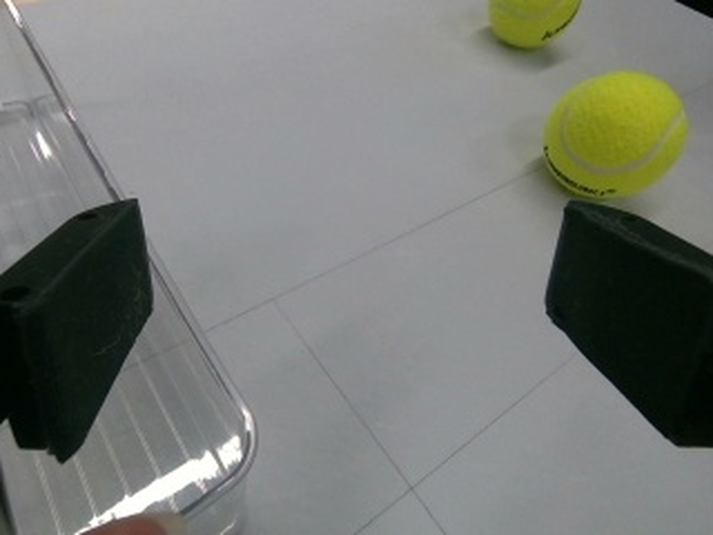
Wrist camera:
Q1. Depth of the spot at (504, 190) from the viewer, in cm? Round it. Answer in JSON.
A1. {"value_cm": 28}

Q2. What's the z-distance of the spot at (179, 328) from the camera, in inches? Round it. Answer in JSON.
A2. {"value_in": 7}

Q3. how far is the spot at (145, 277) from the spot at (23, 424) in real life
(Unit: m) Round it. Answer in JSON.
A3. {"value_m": 0.04}

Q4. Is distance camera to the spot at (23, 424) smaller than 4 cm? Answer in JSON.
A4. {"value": false}

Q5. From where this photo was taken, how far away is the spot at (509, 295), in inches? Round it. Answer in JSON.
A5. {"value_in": 9}

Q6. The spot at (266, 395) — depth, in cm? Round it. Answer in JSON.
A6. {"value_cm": 17}

